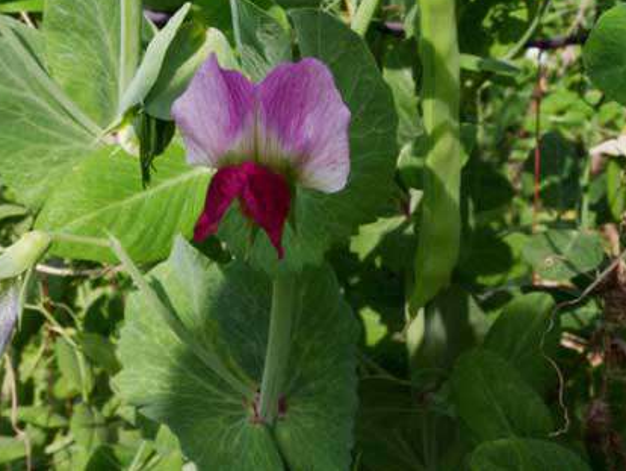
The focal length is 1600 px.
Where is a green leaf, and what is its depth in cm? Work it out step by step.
Position in the image: (363, 147)
Opposite edges: (297, 268), (363, 41)
Apparent size = sqrt((363 - 297)^2 + (268 - 41)^2) = 236 px
Actual size ≈ 5.1 cm
Depth = focal length * actual size / apparent size = 1600 * 5.1 / 236 = 34.6 cm
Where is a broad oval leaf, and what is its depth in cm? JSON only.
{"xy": [83, 24], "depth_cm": 38.6}
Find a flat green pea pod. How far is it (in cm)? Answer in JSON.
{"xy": [437, 134], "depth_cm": 39.0}
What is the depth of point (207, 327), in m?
0.399
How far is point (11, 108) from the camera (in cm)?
38.6
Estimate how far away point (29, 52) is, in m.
0.395
